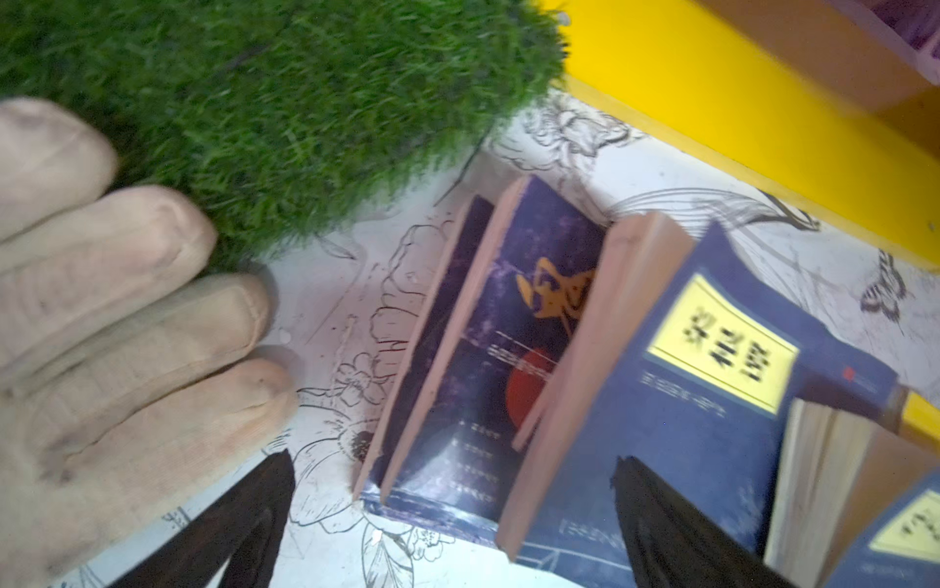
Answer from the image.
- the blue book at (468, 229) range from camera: 16.6 centimeters.
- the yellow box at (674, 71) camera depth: 24.0 centimeters.
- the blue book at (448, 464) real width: 6.3 centimeters.
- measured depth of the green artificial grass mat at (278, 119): 13.9 centimeters.
